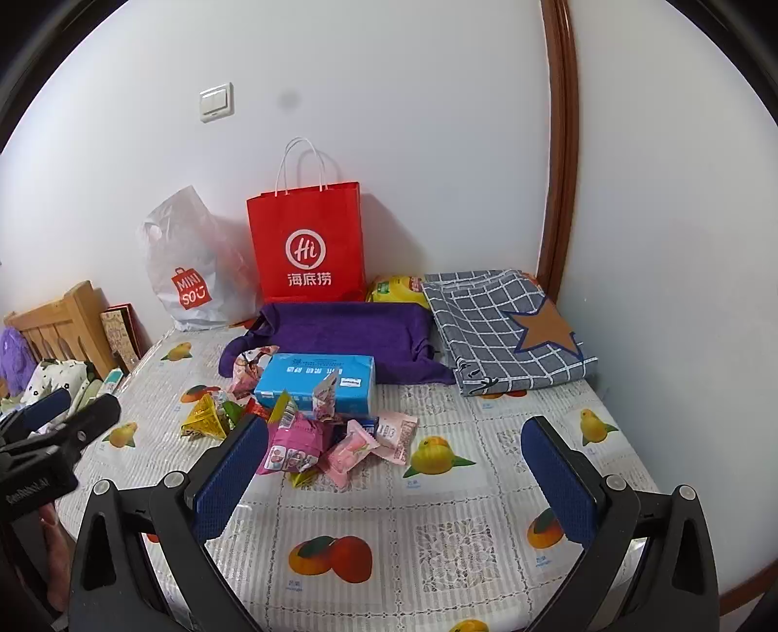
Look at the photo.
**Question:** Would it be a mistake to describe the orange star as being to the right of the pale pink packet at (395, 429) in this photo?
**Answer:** No.

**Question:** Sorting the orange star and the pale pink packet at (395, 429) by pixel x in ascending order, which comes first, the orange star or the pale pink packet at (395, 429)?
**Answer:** The pale pink packet.

